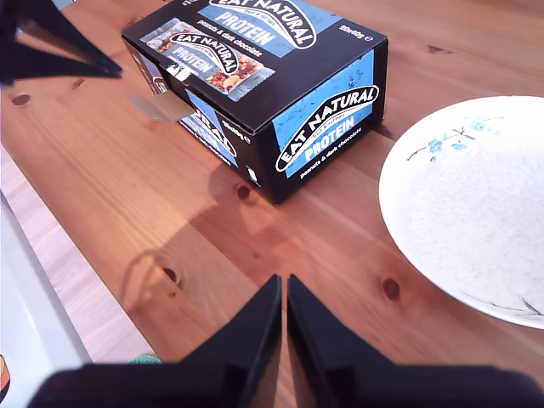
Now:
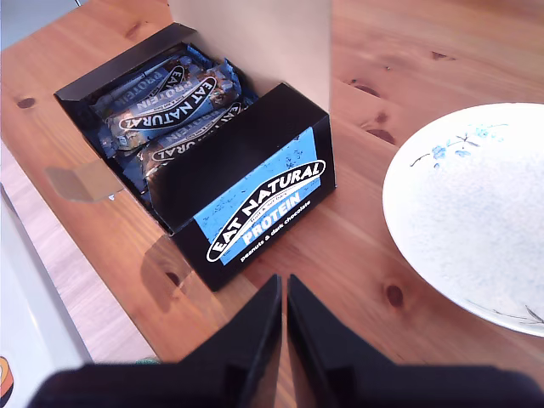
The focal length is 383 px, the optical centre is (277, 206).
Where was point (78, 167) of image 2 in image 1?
[74, 163]
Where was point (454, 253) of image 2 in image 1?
[450, 246]
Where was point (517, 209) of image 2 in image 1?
[513, 202]
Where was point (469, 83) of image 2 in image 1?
[465, 76]
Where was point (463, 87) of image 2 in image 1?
[460, 81]
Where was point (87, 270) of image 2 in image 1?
[85, 268]
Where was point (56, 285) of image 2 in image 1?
[53, 283]
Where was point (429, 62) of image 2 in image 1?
[426, 56]
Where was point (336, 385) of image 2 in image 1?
on the gripper
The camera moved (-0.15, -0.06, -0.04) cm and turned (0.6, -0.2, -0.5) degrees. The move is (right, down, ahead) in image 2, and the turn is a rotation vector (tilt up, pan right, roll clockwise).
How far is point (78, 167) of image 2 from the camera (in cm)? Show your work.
Match in image 1: (74, 163)
Lens distortion: small
Corrected for the turn = (74, 163) rotated by (-0.6, 0.2, 0.5) degrees = (76, 165)
Parallax in x = 76 - 78 = -2 px, too small to triangulate
Estimated depth ≈ 44.0 cm
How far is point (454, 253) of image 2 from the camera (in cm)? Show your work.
Match in image 1: (450, 246)
Lens distortion: small
Corrected for the turn = (450, 246) rotated by (-0.6, 0.2, 0.5) degrees = (451, 252)
Parallax in x = 451 - 454 = -3 px, too small to triangulate
Estimated depth ≈ 28.3 cm
